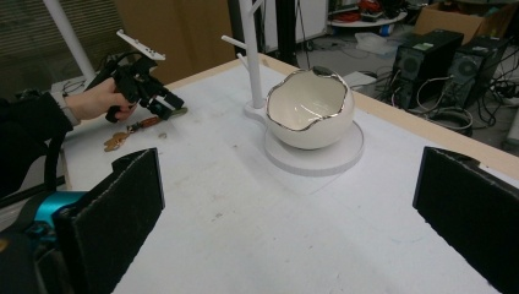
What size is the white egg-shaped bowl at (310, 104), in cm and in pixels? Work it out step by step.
True span ~ 12.8 cm
Edges: (267, 107), (353, 107)
Apparent span = 353 - 267 = 86 px
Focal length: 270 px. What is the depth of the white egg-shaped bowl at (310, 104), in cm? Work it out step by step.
Distance from the camera = focal length * true span / apparent span = 270 * 12.8 / 86 = 40.2 cm
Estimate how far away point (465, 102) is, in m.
1.44
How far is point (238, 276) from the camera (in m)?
0.29
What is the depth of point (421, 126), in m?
0.48
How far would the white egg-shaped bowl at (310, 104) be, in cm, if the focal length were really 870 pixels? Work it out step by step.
Distance from the camera = focal length * true span / apparent span = 870 * 12.8 / 86 = 129.5 cm
